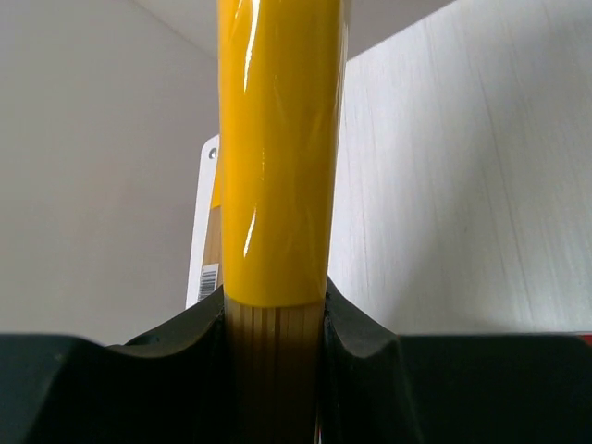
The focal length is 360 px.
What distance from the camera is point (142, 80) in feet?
1.400

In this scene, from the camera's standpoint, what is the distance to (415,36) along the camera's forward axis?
0.762ft

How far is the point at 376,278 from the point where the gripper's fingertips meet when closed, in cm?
8.0

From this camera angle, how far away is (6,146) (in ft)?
1.056

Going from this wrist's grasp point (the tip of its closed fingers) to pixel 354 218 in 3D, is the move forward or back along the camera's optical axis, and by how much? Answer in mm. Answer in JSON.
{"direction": "forward", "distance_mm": 80}

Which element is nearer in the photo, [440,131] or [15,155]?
[440,131]

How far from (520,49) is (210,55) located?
1.377ft

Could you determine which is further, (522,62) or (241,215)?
(522,62)

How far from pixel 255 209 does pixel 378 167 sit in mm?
163

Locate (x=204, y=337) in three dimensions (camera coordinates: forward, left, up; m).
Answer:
(0.073, 0.018, -0.022)

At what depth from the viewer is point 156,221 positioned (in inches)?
16.86

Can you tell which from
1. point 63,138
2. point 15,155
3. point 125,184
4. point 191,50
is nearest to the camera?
point 15,155

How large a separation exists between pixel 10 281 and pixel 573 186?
412mm

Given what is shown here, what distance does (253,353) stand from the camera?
8.4cm

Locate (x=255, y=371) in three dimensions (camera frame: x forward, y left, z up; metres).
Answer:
(0.084, 0.009, -0.034)

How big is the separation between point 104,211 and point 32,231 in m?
0.068

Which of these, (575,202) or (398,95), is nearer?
(575,202)

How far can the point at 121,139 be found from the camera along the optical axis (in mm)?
402

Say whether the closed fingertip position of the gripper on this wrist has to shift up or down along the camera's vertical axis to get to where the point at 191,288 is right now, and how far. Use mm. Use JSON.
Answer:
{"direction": "down", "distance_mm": 37}

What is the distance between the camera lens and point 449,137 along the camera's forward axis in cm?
19.9

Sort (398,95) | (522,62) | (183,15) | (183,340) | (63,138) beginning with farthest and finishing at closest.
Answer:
(183,15) → (63,138) → (398,95) → (522,62) → (183,340)

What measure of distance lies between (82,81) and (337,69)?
1.295 feet

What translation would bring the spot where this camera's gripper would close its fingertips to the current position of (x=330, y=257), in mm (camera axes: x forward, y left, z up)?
(85, -28, -4)

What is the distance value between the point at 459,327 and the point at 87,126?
38.9 cm

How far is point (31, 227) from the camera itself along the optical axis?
33.2 centimetres

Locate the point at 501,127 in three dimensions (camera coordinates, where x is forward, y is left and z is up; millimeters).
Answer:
(181, -104, 50)

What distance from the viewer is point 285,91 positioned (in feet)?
0.238
